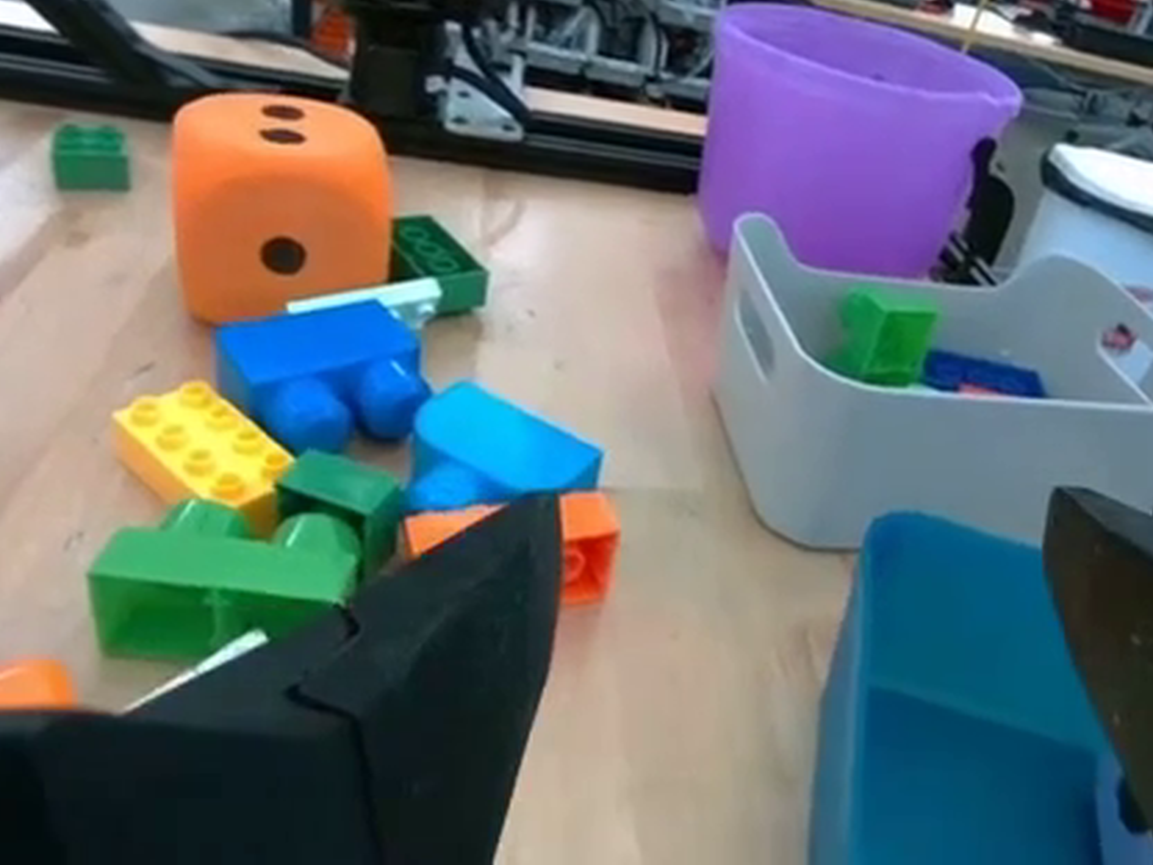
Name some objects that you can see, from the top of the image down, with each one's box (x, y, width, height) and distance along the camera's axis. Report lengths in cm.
1. purple bucket: [698, 3, 325, 274]; 45.0 cm
2. orange toy block: [172, 94, 219, 230]; 34.9 cm
3. green toy block: [53, 125, 77, 66]; 44.1 cm
4. green toy block: [391, 216, 97, 100]; 42.8 cm
5. green toy block: [829, 286, 111, 99]; 41.2 cm
6. blue toy block: [213, 299, 217, 156]; 31.9 cm
7. blue toy block: [920, 349, 128, 50]; 44.2 cm
8. yellow toy block: [114, 380, 177, 158]; 29.0 cm
9. blue toy block: [407, 383, 194, 130]; 30.6 cm
10. green toy block: [277, 452, 125, 122]; 27.4 cm
11. green toy block: [89, 499, 269, 161]; 23.5 cm
12. blue plastic bin: [809, 513, 297, 352]; 29.1 cm

